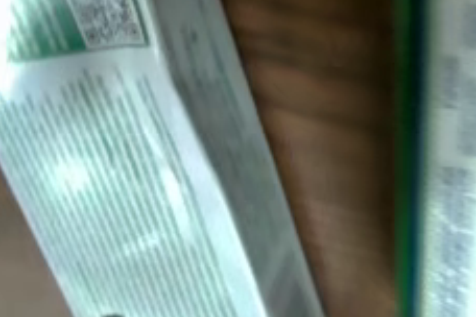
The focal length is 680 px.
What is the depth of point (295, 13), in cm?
12.3
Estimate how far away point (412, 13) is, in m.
0.106
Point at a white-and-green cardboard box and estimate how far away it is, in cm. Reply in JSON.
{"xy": [111, 90], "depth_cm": 11.3}
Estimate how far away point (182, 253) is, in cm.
12.5
